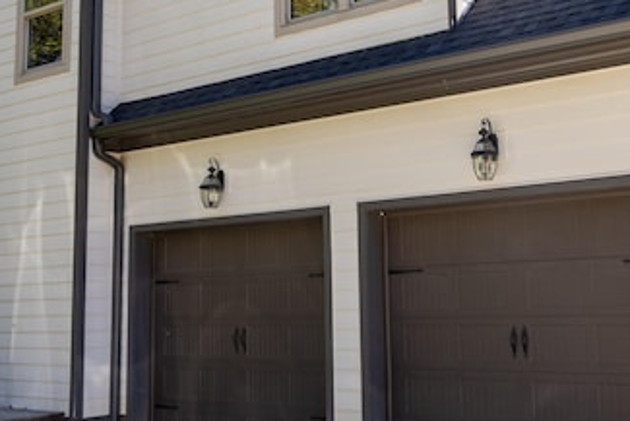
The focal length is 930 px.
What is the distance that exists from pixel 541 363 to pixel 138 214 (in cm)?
420

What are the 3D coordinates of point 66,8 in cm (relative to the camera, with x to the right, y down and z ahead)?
(-250, -203, 936)

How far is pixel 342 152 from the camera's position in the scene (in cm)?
737

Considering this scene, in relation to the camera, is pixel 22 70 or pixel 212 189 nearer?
pixel 212 189

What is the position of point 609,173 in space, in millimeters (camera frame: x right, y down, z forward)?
(1902, -238, 5971)

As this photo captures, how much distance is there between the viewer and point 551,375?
6.31m

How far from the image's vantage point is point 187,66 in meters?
8.76

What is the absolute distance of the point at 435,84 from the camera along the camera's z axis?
663 cm

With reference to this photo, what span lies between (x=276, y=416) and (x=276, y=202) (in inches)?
69.3

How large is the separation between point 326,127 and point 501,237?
1.72 m

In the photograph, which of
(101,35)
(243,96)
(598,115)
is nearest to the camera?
(598,115)

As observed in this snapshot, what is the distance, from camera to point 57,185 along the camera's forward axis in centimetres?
916

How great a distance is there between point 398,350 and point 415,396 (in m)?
0.37

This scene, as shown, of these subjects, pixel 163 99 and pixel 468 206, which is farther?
pixel 163 99

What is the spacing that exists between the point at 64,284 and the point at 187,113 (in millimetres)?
2173

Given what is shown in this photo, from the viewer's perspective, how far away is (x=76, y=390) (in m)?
8.61

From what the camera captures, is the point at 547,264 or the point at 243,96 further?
the point at 243,96

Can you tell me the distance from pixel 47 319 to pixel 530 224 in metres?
4.90

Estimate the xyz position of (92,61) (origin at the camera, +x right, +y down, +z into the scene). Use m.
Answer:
(-2.18, -1.46, 9.13)

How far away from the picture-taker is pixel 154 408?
8758mm

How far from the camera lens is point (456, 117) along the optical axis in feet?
22.0

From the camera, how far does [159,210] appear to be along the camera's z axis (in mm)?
8688

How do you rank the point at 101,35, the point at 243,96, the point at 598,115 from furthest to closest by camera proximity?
the point at 101,35 > the point at 243,96 > the point at 598,115
